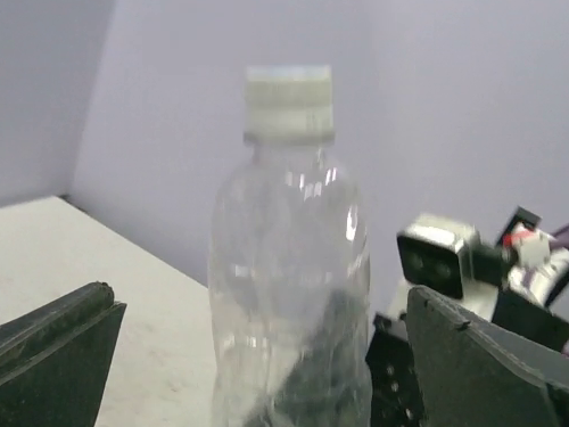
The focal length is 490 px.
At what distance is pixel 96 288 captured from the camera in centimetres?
13.3

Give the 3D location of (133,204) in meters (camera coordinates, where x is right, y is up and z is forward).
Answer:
(-0.309, 0.018, 1.005)

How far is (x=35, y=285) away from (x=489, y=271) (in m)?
0.67

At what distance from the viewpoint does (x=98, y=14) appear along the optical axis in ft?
2.92

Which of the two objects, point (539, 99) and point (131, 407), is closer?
point (131, 407)

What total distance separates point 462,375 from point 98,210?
1031mm

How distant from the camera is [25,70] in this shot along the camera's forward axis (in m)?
0.80

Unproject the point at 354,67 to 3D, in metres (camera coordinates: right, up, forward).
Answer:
(0.113, 0.235, 0.811)

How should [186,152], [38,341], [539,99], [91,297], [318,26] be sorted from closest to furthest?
[38,341] → [91,297] → [539,99] → [318,26] → [186,152]

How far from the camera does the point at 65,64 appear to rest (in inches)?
34.42

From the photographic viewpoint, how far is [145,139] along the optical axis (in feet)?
3.16

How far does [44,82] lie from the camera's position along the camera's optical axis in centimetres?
85.5

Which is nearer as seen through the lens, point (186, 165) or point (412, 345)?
point (412, 345)

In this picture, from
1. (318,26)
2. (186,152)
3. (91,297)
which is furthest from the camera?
(186,152)

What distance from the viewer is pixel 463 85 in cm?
76.7

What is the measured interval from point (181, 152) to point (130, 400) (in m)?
0.49

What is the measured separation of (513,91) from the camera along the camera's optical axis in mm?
747

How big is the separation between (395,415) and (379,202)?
0.59 metres

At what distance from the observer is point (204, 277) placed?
98.2cm

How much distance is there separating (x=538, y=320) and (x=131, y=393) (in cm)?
50.1

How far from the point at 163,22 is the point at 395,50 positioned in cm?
41.9

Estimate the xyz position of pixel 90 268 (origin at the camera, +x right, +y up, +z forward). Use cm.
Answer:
(-32.8, -9.3, 82.1)

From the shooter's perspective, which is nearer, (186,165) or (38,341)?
(38,341)
